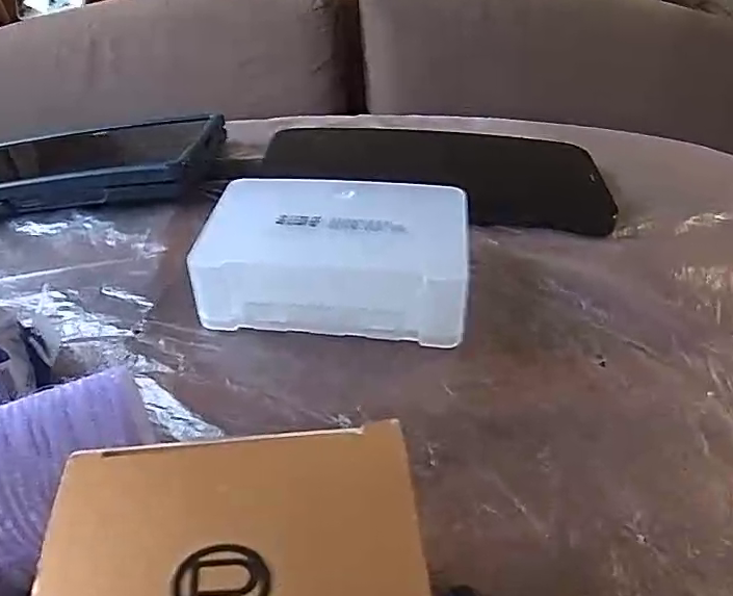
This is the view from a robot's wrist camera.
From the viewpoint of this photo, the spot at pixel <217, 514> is 3 inches away.
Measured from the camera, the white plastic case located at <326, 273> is 7 inches away.
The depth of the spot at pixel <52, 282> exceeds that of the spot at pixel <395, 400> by 2 inches.
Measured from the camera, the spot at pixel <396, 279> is 7 inches away.
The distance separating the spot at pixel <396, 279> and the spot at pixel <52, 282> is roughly 5 inches.
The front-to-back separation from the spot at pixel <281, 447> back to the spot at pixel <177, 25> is 40 inches.
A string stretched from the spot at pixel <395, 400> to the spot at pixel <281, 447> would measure 3 inches.
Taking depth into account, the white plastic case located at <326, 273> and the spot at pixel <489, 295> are 2 inches apart.
